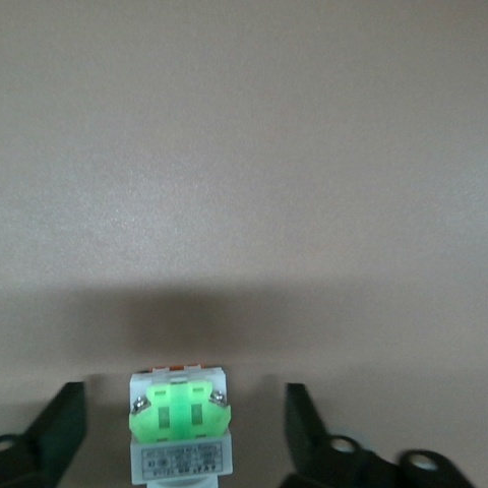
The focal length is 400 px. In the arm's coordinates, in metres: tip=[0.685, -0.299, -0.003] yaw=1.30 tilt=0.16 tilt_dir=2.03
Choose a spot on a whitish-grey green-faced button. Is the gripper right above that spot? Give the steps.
Whitish-grey green-faced button: pixel (181, 428)
Going straight down, the gripper lands at: (185, 397)
Gap right in the image ≈ -0.003 m
Gap up in the image ≈ -0.006 m
Image right, in the arm's axes = (cos(yaw), sin(yaw)) = (cos(1.30), sin(1.30)) = (0.267, 0.964)
Image up, in the arm's axes = (-sin(yaw), cos(yaw)) = (-0.964, 0.267)
Move = gap right · image right + gap up · image up = -0.003 · (0.267, 0.964) + (-0.006) · (-0.964, 0.267) = (0.005, -0.004) m
New position = tip + move = (0.685, -0.299) + (0.005, -0.004) = (0.690, -0.303) m
Distance to move = √(0.005² + (-0.004)²) = 0.006 m
Lined up (within 0.02 m)? 0.006 < 0.02, so yes
